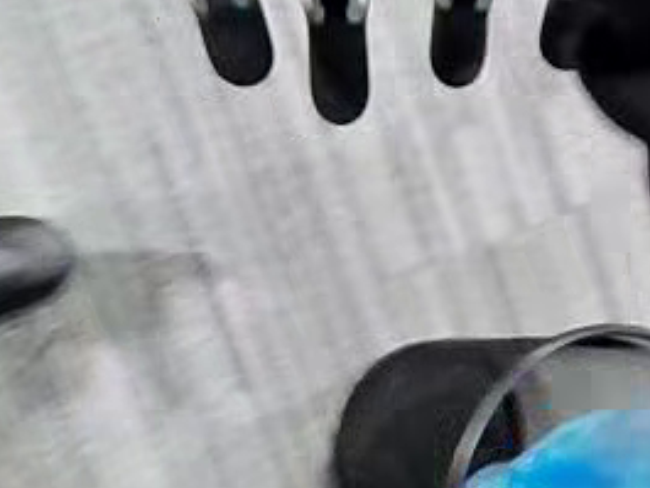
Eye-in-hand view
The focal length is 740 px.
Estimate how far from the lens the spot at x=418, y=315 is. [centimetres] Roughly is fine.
65 cm
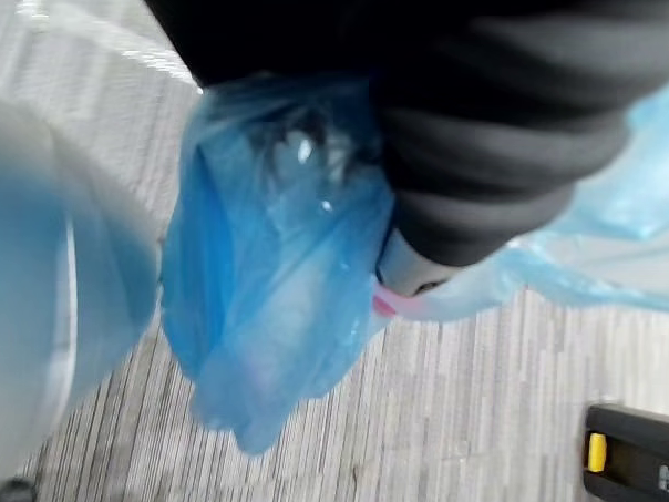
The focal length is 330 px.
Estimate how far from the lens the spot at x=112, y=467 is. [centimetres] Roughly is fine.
48 cm
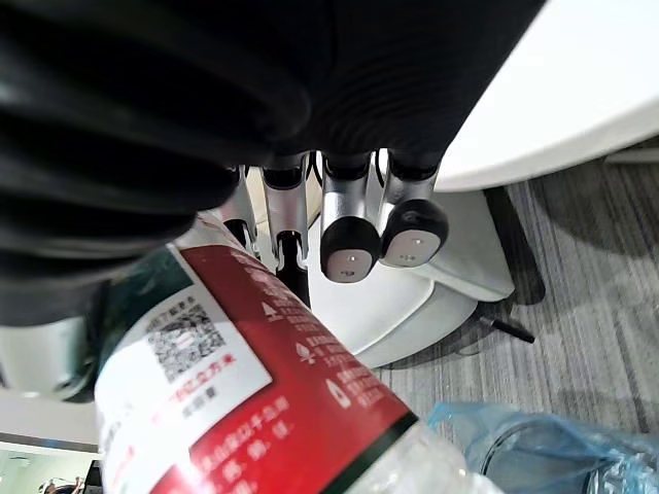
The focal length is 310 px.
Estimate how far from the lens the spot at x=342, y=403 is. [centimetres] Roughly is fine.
7 cm
